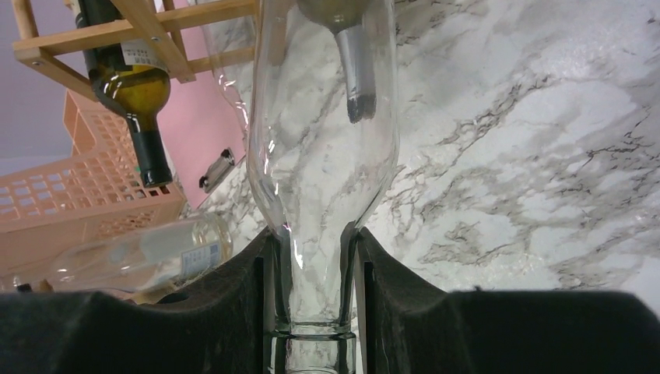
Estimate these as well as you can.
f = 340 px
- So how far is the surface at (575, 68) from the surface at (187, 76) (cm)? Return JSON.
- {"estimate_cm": 38.7}
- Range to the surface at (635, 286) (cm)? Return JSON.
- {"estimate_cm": 24.9}
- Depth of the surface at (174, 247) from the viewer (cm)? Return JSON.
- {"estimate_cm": 47.0}
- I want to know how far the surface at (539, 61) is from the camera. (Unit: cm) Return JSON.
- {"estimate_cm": 26.3}
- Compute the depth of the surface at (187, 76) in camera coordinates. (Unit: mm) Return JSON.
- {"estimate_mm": 400}
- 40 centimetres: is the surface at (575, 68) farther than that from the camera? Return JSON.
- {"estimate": false}
